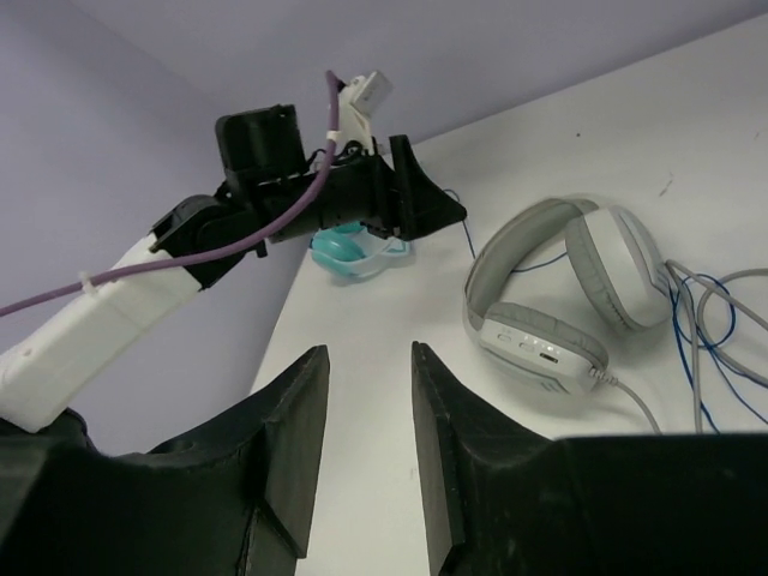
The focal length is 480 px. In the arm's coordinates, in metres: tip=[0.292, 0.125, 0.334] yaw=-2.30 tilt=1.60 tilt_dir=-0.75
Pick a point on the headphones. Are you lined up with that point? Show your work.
Headphones: pixel (615, 257)
Going straight down, the gripper lands at: (697, 541)
Error right in the image ≈ 0.042 m (measured parallel to the ground, though from here the point appears left of the landing spot)
Error up in the image ≈ 0.172 m
Image right, in the arm's axes = (cos(yaw), sin(yaw)) = (cos(-2.30), sin(-2.30)) = (-0.666, -0.746)
Image up, in the arm's axes = (-sin(yaw), cos(yaw)) = (0.746, -0.666)
Move = error right * image right + error up * image up = 0.042 * (-0.666, -0.746) + 0.172 * (0.746, -0.666) = (0.100, -0.146) m
New position = tip + move = (0.292, 0.125) + (0.100, -0.146) = (0.392, -0.021) m
Distance to move = sqrt(0.100^2 + (-0.146)^2) = 0.177 m
Lined up (within 0.02 m)? 0.177 >= 0.02, so no
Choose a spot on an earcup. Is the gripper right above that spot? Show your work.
Earcup: pixel (545, 327)
Going straight down, the gripper lands at: (697, 541)
Error right in the image ≈ -0.027 m
Error up in the image ≈ 0.145 m
Image right, in the arm's axes = (cos(yaw), sin(yaw)) = (cos(-2.30), sin(-2.30)) = (-0.666, -0.746)
Image up, in the arm's axes = (-sin(yaw), cos(yaw)) = (0.746, -0.666)
Move = error right * image right + error up * image up = -0.027 * (-0.666, -0.746) + 0.145 * (0.746, -0.666) = (0.126, -0.076) m
New position = tip + move = (0.292, 0.125) + (0.126, -0.076) = (0.418, 0.049) m
Distance to move = sqrt(0.126^2 + (-0.076)^2) = 0.147 m
Lined up (within 0.02 m)? 0.147 >= 0.02, so no
